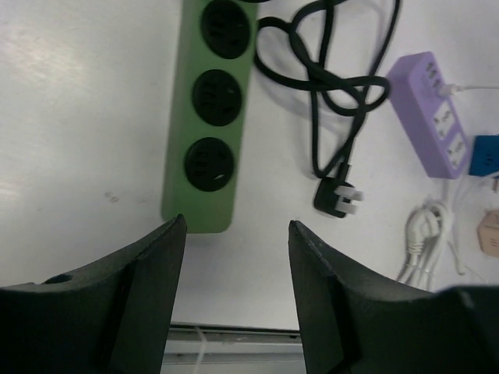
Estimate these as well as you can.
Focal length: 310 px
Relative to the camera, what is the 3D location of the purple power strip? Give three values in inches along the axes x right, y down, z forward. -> 7.5, -3.1, 12.6
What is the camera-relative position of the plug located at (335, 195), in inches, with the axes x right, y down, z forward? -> 3.3, 0.2, 11.4
